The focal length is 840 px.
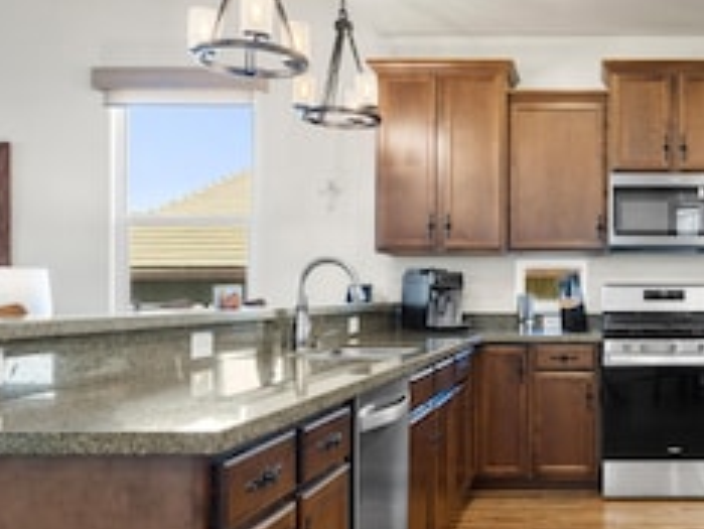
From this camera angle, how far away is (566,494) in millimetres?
4374

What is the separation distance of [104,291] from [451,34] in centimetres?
261

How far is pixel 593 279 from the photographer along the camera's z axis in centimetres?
493

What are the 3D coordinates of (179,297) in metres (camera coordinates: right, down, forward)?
(-0.96, 0.20, 5.70)

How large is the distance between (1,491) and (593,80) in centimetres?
416

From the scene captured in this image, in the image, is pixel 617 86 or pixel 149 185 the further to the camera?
pixel 149 185

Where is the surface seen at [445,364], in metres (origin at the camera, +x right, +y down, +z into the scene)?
(0.43, 0.44, 3.70)

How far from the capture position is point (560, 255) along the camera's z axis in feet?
16.2

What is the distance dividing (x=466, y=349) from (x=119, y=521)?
9.03 ft

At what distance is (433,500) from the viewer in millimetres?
3447

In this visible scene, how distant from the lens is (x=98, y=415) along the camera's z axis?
183cm

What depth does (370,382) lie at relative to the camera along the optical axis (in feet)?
7.92

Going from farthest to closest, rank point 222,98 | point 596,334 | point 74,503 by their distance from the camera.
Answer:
point 222,98 > point 596,334 > point 74,503

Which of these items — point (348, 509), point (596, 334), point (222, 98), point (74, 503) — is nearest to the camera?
point (74, 503)

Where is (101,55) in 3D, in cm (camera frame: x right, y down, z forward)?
(-139, -125, 565)

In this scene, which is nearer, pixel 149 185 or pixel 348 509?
pixel 348 509

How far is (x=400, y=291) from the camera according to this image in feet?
17.5

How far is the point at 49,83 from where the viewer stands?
5.74 metres

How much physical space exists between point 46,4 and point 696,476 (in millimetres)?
4687

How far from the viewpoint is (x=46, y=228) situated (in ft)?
18.9

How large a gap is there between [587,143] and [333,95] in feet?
5.24

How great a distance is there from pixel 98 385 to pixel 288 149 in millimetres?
3209

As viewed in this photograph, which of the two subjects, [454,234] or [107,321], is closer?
[107,321]
